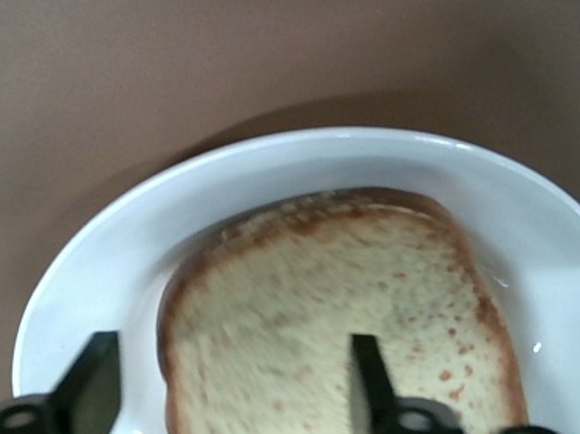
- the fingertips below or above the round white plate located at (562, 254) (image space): below
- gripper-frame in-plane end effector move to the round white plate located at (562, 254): right 10.3 cm, then up 2.1 cm
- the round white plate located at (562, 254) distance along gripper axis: 3.1 cm
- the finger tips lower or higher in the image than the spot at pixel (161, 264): lower
